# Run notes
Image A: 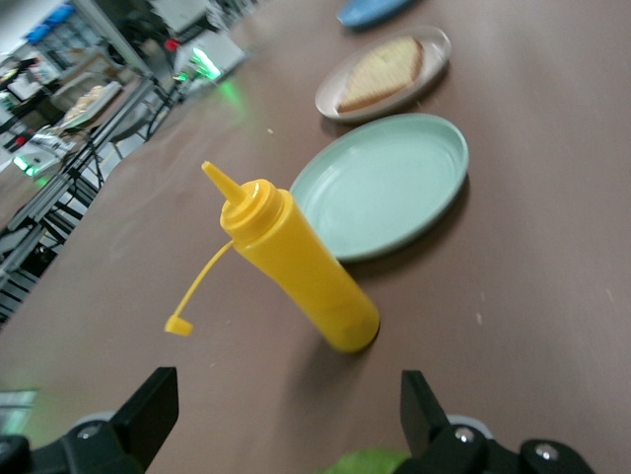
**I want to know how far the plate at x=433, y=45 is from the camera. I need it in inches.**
Around 21.0 in

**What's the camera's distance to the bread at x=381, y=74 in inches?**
Around 21.2 in

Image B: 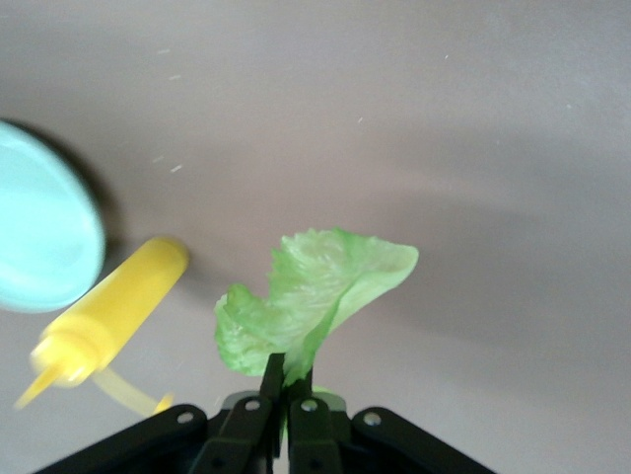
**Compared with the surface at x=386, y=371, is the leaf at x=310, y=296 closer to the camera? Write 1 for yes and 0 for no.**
1

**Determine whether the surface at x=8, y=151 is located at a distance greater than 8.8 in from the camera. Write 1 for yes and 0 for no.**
1

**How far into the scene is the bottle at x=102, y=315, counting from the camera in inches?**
Around 10.5 in

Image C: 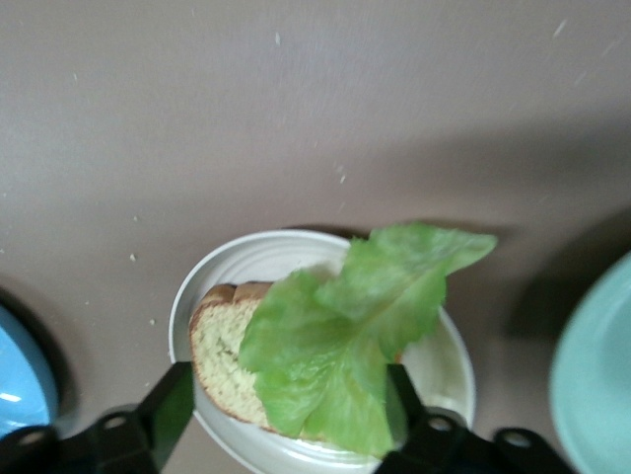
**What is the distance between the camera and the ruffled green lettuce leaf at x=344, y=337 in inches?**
Around 7.2 in

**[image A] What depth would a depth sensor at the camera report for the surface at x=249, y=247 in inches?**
Around 8.5 in

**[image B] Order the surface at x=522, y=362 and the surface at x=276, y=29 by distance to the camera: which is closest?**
The surface at x=276, y=29

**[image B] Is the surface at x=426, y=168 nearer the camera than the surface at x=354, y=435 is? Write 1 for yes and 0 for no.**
0

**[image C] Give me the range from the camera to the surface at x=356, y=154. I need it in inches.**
Around 8.4 in

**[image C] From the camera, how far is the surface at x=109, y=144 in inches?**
Around 10.2 in

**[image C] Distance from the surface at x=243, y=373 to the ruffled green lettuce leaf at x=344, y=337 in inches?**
Around 4.3 in

